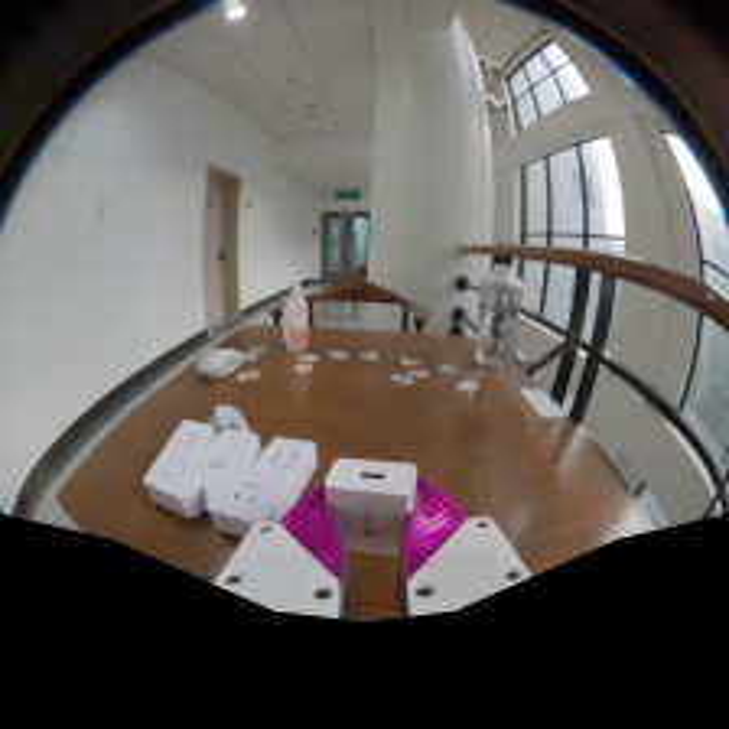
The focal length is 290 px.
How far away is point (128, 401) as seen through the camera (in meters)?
1.618

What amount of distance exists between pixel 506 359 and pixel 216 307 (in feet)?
12.081

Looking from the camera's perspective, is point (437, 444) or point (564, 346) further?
point (564, 346)

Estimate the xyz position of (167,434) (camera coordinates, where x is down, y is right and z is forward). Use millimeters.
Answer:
(92, -257, 296)

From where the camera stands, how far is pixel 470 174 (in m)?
1.353

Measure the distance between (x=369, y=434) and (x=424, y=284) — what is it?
1389mm

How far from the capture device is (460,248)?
4.748 ft

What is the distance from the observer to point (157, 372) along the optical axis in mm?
2077

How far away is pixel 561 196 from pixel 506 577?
6.194 metres

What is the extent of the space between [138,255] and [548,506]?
274.9 centimetres

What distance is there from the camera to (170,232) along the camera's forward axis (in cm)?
203.2

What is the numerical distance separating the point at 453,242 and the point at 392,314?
621 millimetres

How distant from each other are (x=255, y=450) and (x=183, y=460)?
0.243 ft

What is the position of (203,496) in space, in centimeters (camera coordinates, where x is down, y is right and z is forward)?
(11.4, -13.9, 19.6)

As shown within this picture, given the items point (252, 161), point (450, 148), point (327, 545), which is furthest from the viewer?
point (252, 161)

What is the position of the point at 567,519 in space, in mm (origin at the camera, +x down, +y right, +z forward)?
(155, 202, 193)

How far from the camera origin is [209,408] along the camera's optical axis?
367mm

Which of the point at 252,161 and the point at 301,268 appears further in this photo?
the point at 301,268

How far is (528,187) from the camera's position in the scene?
4.782m

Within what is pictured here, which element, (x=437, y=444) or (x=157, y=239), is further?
(x=157, y=239)

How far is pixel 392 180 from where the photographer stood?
58.78 inches

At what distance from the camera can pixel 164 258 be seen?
2.034 m

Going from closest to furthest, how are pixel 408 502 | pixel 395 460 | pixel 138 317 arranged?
pixel 408 502 < pixel 395 460 < pixel 138 317
